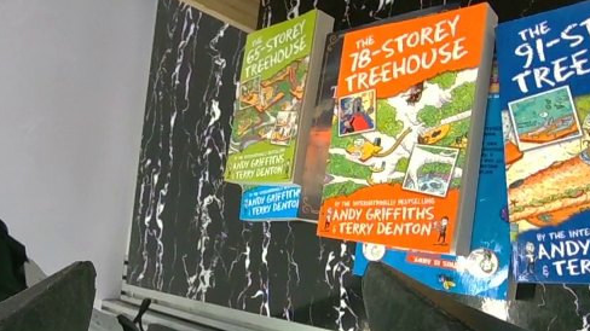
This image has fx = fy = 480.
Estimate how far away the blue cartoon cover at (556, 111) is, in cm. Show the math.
True size: about 19.5 cm
Edges: (556, 10), (556, 282)
Size in the image = 282 - 10 = 272 px
Depth = focal length * true size / size in the image = 480 * 19.5 / 272 = 34.4 cm
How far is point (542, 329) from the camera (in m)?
0.356
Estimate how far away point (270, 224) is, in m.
0.607
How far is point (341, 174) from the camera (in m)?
0.435
